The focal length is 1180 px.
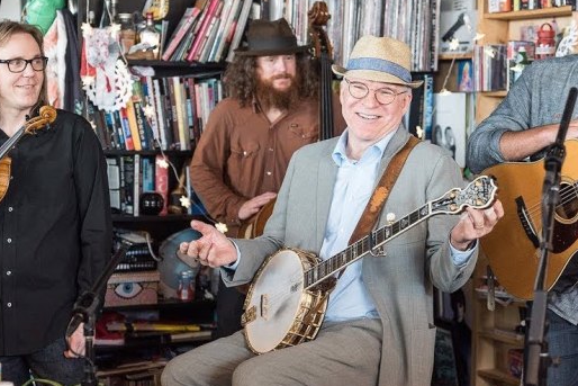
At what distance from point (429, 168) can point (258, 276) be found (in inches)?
23.0

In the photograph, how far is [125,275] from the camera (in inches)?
194

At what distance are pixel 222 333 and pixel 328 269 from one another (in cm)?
149

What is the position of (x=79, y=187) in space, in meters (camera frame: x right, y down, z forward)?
(-0.60, -0.02, 3.38)

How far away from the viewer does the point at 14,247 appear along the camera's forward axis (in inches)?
130

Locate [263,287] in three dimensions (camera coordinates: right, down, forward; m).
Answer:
(-0.07, 0.27, 3.37)

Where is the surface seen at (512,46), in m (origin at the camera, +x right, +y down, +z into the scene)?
(0.93, -0.61, 4.90)

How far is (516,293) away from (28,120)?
56.3 inches

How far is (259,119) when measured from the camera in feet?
15.0

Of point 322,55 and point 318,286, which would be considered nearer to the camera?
point 318,286

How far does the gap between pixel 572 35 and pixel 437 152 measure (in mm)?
1493

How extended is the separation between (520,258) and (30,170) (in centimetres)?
140

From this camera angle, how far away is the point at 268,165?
455 cm

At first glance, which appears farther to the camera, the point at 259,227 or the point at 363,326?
the point at 259,227

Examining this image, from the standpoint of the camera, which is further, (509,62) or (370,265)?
(509,62)

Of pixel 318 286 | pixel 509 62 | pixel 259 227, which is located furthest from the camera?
pixel 509 62

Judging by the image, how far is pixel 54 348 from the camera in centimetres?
332

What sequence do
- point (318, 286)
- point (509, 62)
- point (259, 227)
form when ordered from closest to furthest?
point (318, 286)
point (259, 227)
point (509, 62)

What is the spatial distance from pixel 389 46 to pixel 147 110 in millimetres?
1760

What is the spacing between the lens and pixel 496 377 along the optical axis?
16.3 ft

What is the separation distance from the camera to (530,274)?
10.8 feet

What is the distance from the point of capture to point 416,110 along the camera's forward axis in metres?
5.33

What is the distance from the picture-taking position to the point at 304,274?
10.5 ft
